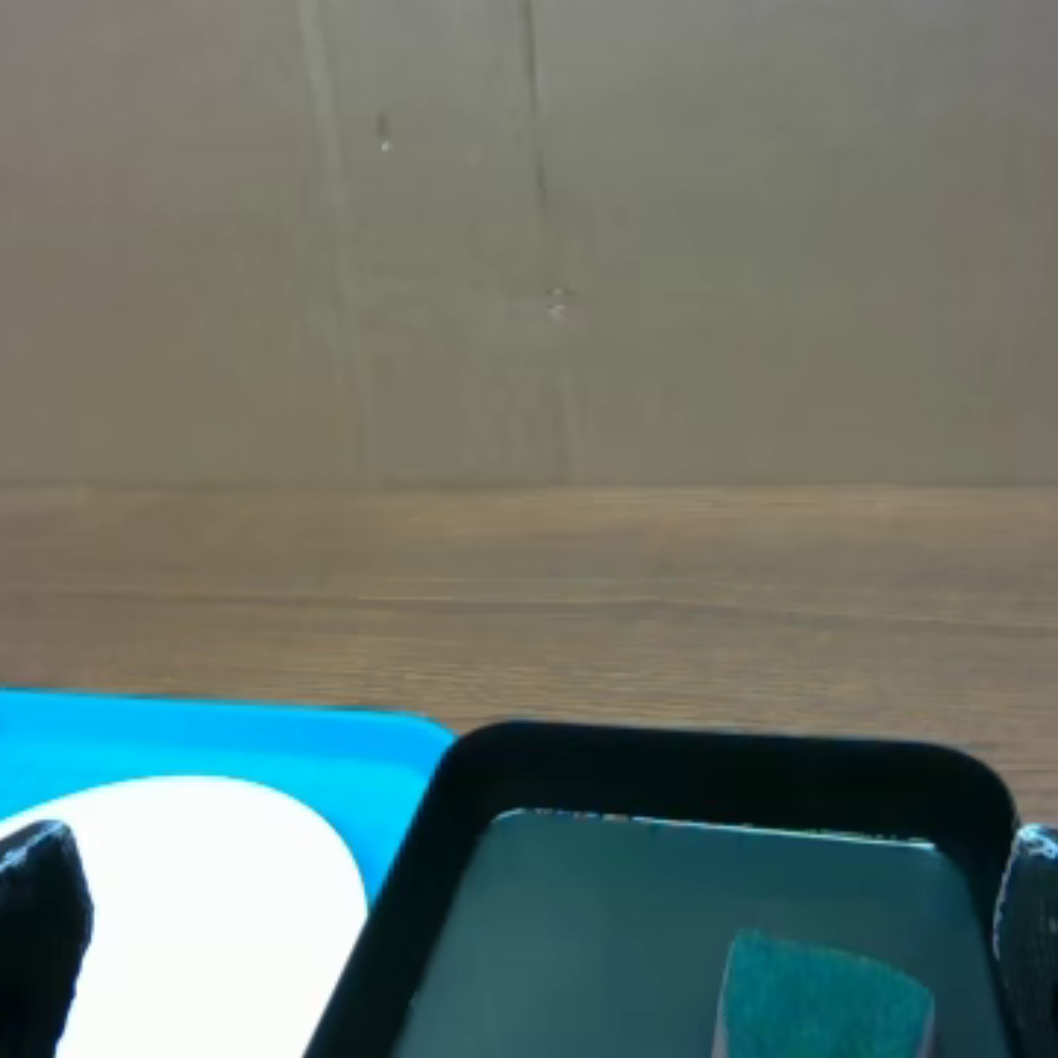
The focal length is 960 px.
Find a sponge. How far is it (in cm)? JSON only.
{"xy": [827, 1003], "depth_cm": 25.0}
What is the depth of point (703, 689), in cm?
43.1
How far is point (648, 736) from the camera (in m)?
0.34
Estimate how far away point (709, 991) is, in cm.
28.8
